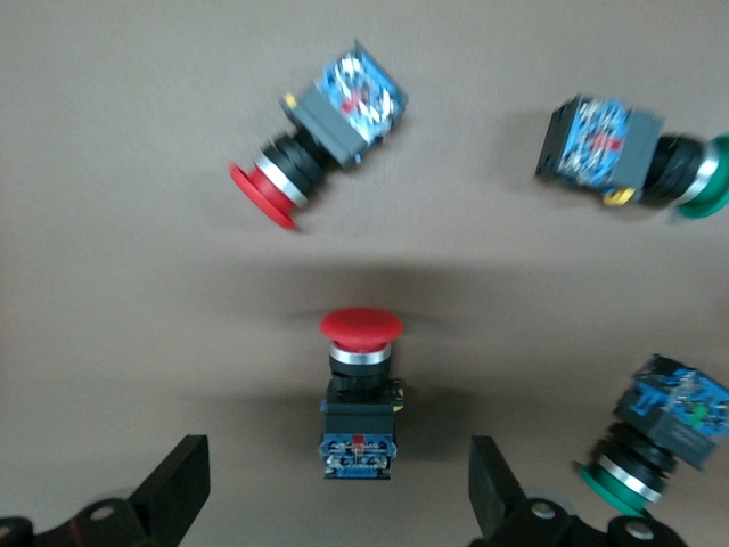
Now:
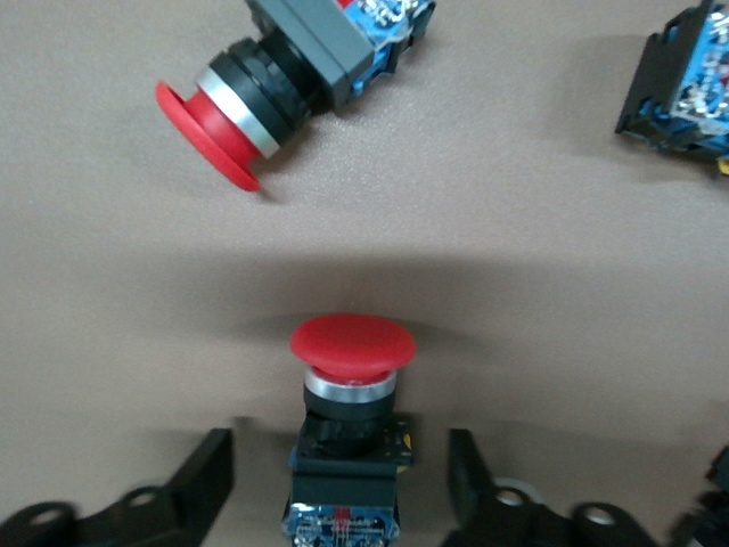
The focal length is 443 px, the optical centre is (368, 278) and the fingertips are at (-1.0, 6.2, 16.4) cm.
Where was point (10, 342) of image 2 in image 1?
[121, 335]
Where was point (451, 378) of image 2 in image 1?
[430, 349]
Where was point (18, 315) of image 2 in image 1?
[127, 316]
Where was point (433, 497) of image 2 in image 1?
[422, 434]
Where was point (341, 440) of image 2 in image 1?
[355, 390]
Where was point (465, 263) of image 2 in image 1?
[436, 268]
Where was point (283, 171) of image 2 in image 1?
[308, 211]
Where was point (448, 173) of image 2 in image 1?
[421, 208]
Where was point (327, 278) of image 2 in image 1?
[341, 283]
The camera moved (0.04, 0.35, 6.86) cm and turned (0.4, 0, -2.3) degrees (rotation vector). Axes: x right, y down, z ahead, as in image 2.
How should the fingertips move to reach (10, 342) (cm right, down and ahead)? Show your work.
Same point in image 1: (121, 335)
Lens distortion: small
Without the rotation = (121, 335) rotated by (-0.4, 0, 2.3) degrees = (119, 328)
Parallax in x = 119 - 10 = 109 px
Pixels from centre = 119 - 368 = -249 px
Depth = (focal length * move right - pixels from centre * move ahead) / parallax = (443 * 0.04 - (-249) * 6.86) / 109 = (17.72 - (-1708.14)) / 109 = 1725.86 / 109 = 15.8 cm
Right of the camera = (x - centre x) * depth / focal length = (10 - 368) * 15.8 / 443 = -12.8 cm
Down from the camera = (y - centre y) * depth / focal length = (342 - 278) * 15.8 / 443 = 2.3 cm
Offset = (right, down, depth) - fingertips = (-12.8, 2.3, 15.8) - (-1.0, 6.2, 16.4) = (-11.8, -3.9, -0.6) cm
Between the fingers? no
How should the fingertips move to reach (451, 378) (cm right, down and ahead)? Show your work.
Same point in image 1: (430, 349)
Lens distortion: small
Without the rotation = (430, 349) rotated by (-0.4, 0, 2.3) degrees = (427, 355)
Parallax in x = 427 - 451 = -24 px
Pixels from centre = 427 - 368 = 59 px
Depth = (focal length * move right - pixels from centre * move ahead) / parallax = (443 * 0.04 - 59 * 6.86) / (-24) = (17.72 - 404.74) / (-24) = -387.02 / (-24) = 16.1 cm
Right of the camera = (x - centre x) * depth / focal length = (451 - 368) * 16.1 / 443 = 3.0 cm
Down from the camera = (y - centre y) * depth / focal length = (378 - 278) * 16.1 / 443 = 3.6 cm
Offset = (right, down, depth) - fingertips = (3.0, 3.6, 16.1) - (-1.0, 6.2, 16.4) = (4.0, -2.6, -0.3) cm
Between the fingers? no
